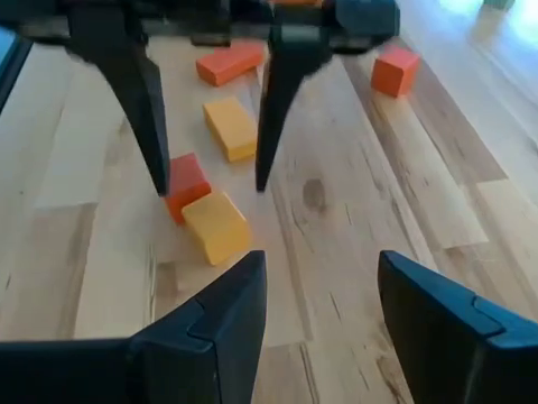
If a reach ended at the orange long block at (232, 61) instead of the red-orange block at (396, 63), which way must the arm go to fix it, right or left?
Right.
Which wording, farther from or closer to, turns 'the yellow cube at (216, 223) is ___ the lens than the red-orange block at (396, 63)' into an incorrect statement?
Farther from.
If the red-orange block at (396, 63) tows the orange long block at (232, 61) behind it, which way is the pair heading in the image, left or right?
Right.
Trimming the image upward from its lower edge, which of the red-orange block at (396, 63) or the yellow cube at (216, 223) is the first to be trimmed off?
The yellow cube.
Towing the yellow cube at (216, 223) and the red-orange block at (396, 63) away from the lens together, is the yellow cube at (216, 223) the trailing one?
Yes.
